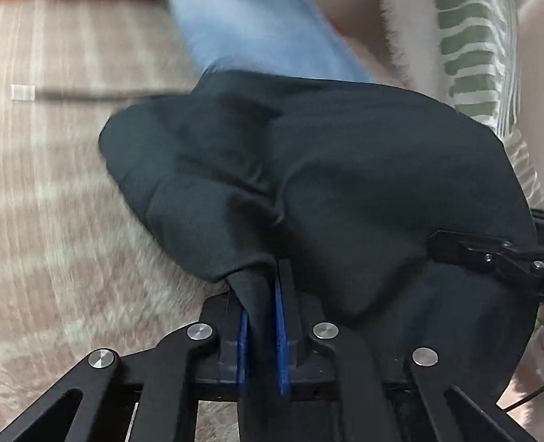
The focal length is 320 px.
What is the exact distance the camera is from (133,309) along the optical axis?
0.148m

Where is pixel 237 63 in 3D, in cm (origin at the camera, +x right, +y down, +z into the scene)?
(-2.7, -12.0, 22.6)

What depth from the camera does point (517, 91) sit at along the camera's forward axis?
2.407 ft

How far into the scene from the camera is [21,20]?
0.191m

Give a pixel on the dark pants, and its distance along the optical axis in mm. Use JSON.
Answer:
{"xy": [347, 179], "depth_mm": 161}

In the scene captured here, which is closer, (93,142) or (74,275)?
(74,275)

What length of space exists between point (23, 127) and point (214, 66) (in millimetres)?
146

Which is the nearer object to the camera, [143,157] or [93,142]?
[143,157]

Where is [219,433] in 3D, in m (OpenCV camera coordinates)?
(-0.025, 0.106, 0.132)

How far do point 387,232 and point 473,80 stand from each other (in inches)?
19.78

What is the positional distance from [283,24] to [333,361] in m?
0.371

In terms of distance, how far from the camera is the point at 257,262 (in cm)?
10.7

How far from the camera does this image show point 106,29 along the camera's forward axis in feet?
0.783

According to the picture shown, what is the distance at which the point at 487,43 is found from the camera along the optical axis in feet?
1.391

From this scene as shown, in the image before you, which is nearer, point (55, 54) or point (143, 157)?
point (143, 157)

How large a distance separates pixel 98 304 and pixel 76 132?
115 millimetres

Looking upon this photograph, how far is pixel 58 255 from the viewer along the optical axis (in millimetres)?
141

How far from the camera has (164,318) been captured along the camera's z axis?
6.04 inches
